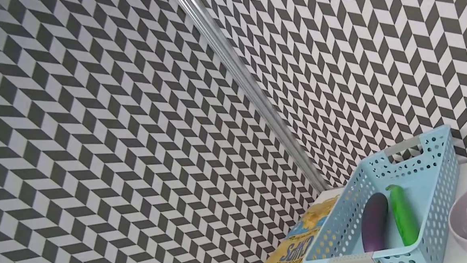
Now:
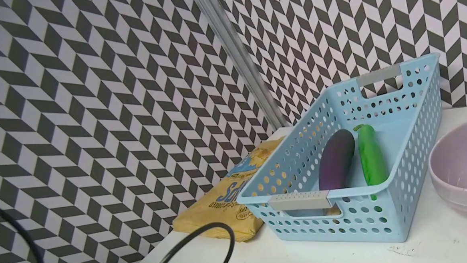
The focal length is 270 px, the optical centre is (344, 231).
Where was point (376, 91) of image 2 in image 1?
[401, 155]
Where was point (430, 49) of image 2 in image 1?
[442, 119]
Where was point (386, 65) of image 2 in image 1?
[407, 135]
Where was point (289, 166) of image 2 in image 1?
[337, 229]
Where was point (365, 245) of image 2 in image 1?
out of view
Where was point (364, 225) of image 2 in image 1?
out of view
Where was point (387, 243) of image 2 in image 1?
out of view
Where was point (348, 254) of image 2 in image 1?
out of view
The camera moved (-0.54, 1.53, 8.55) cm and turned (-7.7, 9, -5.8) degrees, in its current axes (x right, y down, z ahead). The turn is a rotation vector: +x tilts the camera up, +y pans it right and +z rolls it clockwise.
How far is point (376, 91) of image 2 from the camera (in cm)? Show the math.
Match in image 1: (401, 155)
Lens distortion: small, but non-square pixels can throw off triangulation
Depth: about 49.9 cm
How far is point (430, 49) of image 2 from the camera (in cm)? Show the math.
Match in image 1: (442, 119)
Lens distortion: small, but non-square pixels can throw off triangulation
Depth: about 42.6 cm
